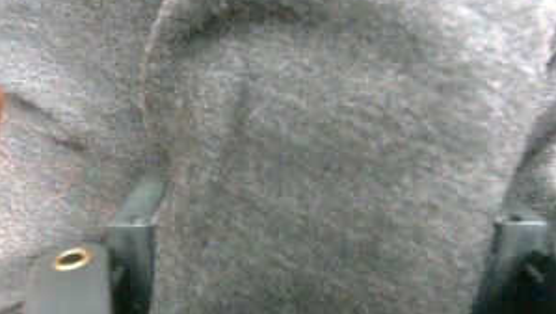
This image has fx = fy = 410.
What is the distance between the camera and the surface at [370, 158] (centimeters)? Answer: The camera is 6.8 centimeters from the surface at [370, 158].
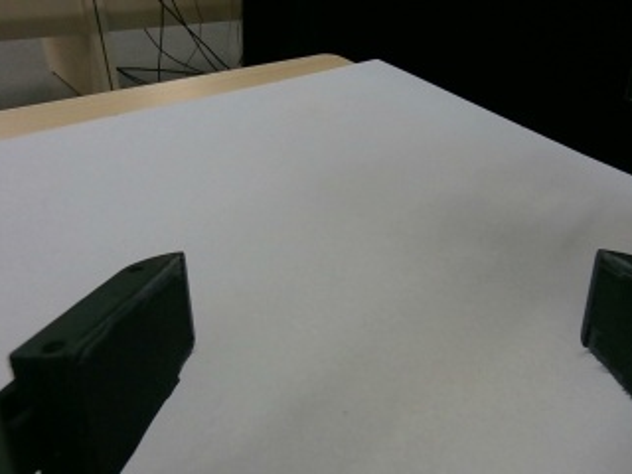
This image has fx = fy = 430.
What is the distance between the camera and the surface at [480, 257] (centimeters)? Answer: The camera is 34.3 centimeters from the surface at [480, 257].
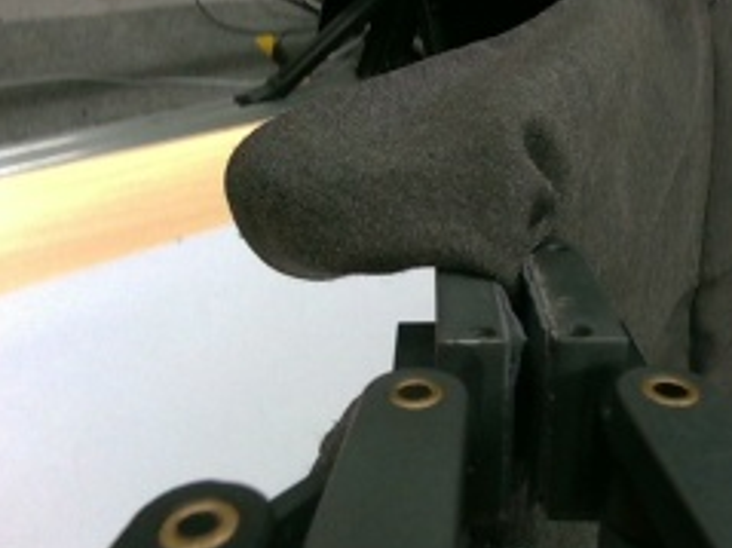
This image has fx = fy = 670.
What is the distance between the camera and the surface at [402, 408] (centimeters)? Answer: The camera is 7.0 centimeters from the surface at [402, 408].
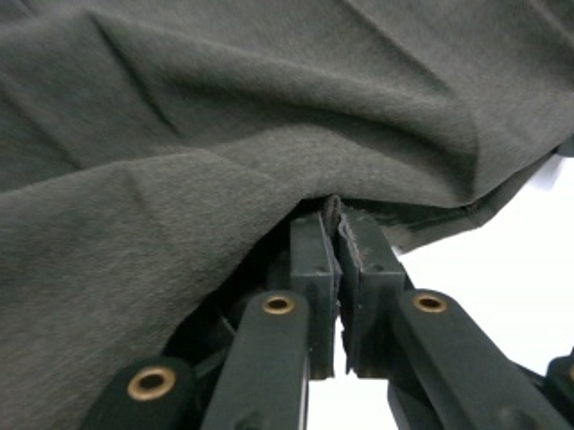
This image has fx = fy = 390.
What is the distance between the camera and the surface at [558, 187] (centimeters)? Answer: The camera is 28.0 centimeters from the surface at [558, 187].
